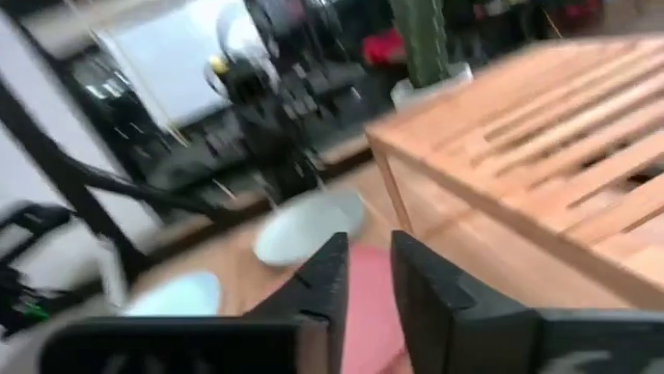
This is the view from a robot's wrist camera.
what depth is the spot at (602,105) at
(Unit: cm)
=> Depth: 23.1 cm.
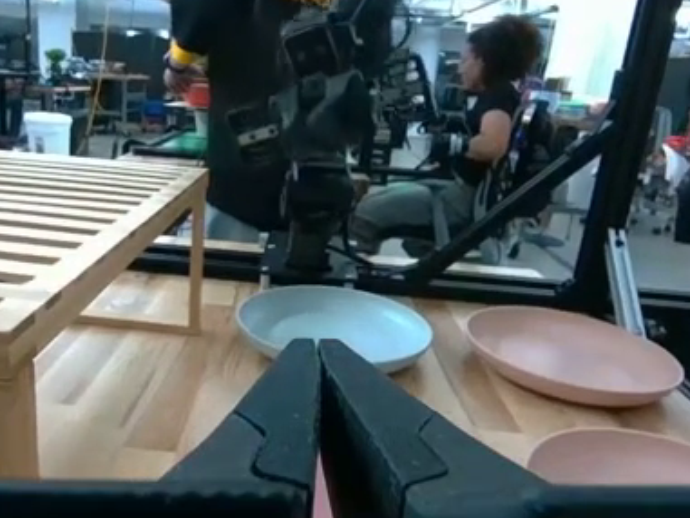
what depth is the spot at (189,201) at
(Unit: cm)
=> Depth: 47.3 cm.
